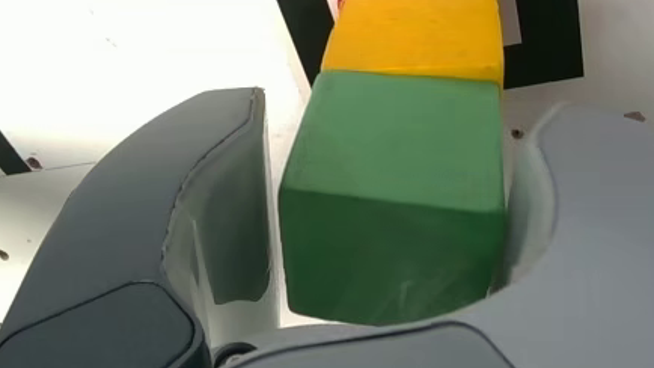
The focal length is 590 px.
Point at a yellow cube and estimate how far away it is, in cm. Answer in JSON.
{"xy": [434, 30], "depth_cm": 13.9}
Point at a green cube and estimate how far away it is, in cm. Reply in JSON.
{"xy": [391, 192], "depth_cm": 10.3}
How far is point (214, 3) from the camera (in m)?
0.224
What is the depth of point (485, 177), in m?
0.103
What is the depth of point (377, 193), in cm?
10.3
